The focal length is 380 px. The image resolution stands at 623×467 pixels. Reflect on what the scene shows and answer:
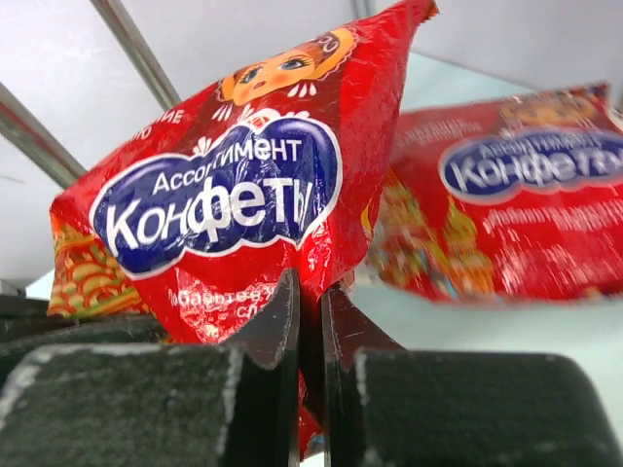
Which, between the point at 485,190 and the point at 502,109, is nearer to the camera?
the point at 485,190

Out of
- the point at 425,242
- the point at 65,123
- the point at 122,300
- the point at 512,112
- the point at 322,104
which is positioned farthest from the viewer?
the point at 65,123

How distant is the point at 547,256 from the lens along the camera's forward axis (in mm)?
239

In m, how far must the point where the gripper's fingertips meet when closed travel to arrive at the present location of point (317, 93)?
0.07

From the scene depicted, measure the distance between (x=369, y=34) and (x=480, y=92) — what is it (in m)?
0.41

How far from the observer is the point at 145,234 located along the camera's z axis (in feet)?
0.53

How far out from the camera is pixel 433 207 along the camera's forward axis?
27.7 cm

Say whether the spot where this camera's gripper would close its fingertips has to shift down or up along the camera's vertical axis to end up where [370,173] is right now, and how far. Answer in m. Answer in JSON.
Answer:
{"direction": "up", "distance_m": 0.041}

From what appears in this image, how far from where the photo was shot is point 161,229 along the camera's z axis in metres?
0.16

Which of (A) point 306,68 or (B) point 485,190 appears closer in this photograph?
(A) point 306,68

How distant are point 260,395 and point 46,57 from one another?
1.901ft

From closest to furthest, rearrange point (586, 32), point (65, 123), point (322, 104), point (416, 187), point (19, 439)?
point (19, 439) < point (322, 104) < point (416, 187) < point (586, 32) < point (65, 123)

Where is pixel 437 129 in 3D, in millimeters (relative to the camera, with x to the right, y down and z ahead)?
(105, -91, 327)

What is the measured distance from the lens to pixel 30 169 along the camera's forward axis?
1.689ft

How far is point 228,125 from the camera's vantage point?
6.53 inches

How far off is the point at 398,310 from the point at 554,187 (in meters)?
0.17

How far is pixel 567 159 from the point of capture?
260 millimetres

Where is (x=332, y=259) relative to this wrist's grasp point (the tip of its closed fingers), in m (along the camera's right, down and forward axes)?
(0.007, -0.009, -0.025)

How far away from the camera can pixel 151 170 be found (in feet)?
0.57

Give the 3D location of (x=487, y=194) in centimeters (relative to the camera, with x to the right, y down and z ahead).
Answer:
(12.1, -3.0, 26.7)

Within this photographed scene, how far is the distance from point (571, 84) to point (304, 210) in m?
0.48

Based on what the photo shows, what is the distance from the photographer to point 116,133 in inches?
21.69

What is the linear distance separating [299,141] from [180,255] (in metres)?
0.07

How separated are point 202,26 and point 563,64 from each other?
18.68 inches

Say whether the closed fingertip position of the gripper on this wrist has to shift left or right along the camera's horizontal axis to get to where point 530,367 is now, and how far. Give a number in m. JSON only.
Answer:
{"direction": "right", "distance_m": 0.020}

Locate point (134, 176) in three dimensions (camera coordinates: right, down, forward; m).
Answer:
(-0.083, -0.027, 0.173)
